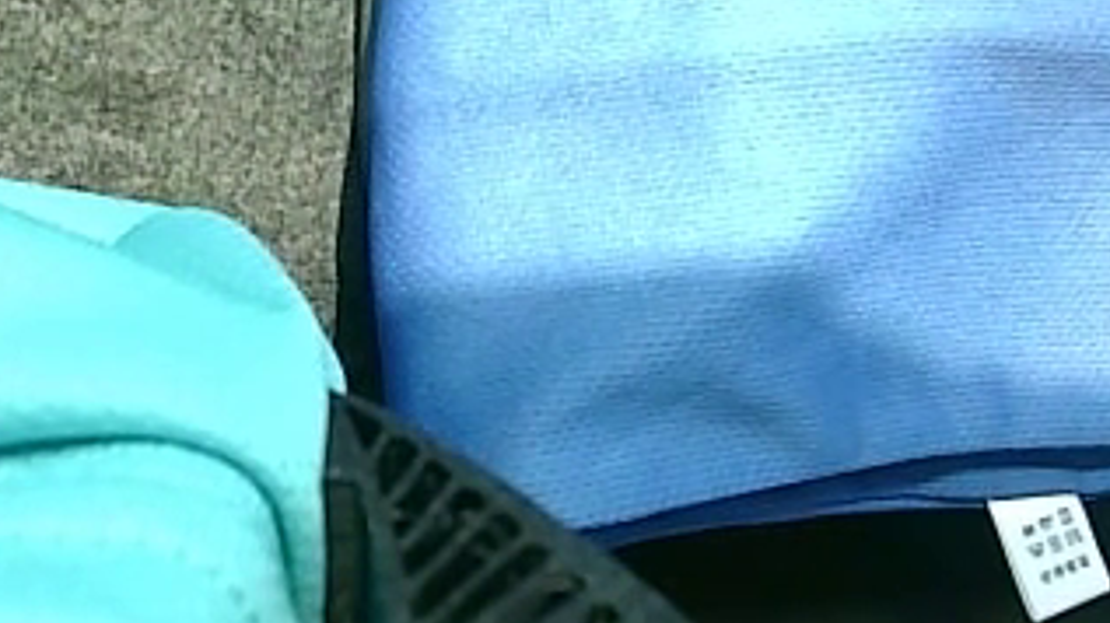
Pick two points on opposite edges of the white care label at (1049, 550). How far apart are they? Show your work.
Physical size: about 1.3 cm
Opposite edges: (1011, 565), (1093, 535)
Apparent size = sqrt((1093 - 1011)^2 + (565 - 535)^2) = 87 px
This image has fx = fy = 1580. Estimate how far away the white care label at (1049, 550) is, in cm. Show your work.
Distance = focal length * physical size / apparent size = 1580 * 1.3 / 87 = 23.6 cm
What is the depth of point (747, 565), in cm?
26.4
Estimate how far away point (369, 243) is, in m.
0.225
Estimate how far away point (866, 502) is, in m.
0.223
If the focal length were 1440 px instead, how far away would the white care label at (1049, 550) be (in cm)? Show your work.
Distance = focal length * physical size / apparent size = 1440 * 1.3 / 87 = 21.5 cm
